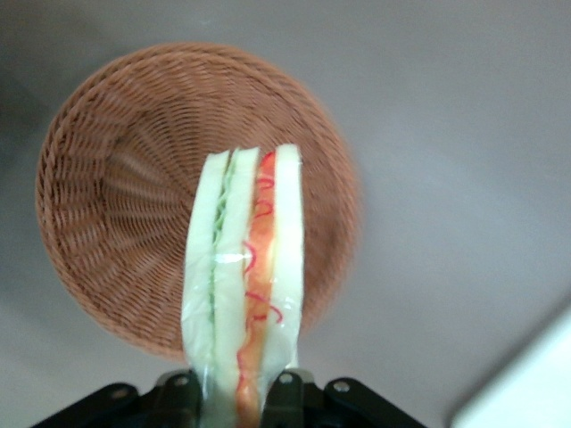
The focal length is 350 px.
which nearer the surface at (198, 347) or the surface at (499, 21) - the surface at (198, 347)
straight-line distance the surface at (292, 164) to the surface at (32, 106) - 0.341 metres
the surface at (84, 281) distance from viewpoint - 0.334 metres
camera depth of the surface at (493, 166) - 0.345 metres
the surface at (84, 281) distance from the surface at (285, 111) - 0.251 metres
nearer of the surface at (285, 111) and the surface at (32, 106) - the surface at (285, 111)
camera range to the surface at (292, 164) - 0.144 metres
distance between the surface at (493, 166) and the surface at (198, 347) - 0.343 metres
